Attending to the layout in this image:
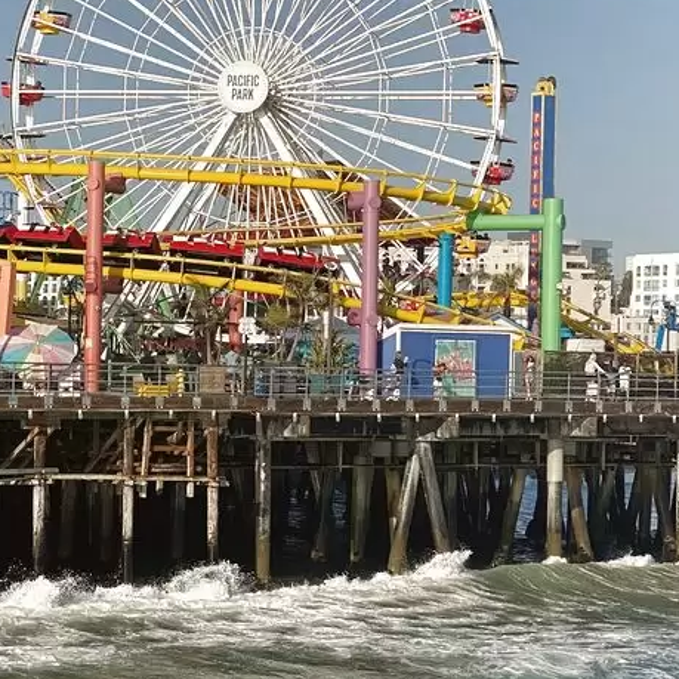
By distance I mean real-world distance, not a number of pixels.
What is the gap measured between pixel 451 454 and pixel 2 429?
13783mm

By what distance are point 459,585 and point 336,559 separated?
6.91m

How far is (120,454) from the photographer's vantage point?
46.4 meters

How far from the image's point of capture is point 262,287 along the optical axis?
66.1m

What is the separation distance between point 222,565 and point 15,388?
25.7ft

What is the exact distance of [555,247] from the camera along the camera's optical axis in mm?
61268

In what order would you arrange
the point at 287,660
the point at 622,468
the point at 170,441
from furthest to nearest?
the point at 622,468
the point at 170,441
the point at 287,660

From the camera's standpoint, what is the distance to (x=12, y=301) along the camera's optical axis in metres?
65.5

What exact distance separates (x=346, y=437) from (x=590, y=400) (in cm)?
780

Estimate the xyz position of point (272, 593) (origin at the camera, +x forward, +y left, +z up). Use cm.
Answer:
(4437, 171, -654)

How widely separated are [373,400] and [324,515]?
712cm

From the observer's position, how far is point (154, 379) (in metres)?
57.0

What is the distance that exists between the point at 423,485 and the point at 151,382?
1026 cm

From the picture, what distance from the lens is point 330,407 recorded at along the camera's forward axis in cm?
4696

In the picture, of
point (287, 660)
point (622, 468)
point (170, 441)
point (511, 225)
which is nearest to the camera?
point (287, 660)

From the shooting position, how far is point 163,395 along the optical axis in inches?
1822

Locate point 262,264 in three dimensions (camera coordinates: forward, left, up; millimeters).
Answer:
(68151, 3049, 2990)

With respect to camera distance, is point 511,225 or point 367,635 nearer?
point 367,635

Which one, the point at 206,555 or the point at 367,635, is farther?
the point at 206,555

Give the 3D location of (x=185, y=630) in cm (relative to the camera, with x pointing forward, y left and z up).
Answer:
(3873, 346, -655)

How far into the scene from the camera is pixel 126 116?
73130 mm

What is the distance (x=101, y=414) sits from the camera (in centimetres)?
4383

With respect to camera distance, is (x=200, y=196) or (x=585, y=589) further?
(x=200, y=196)
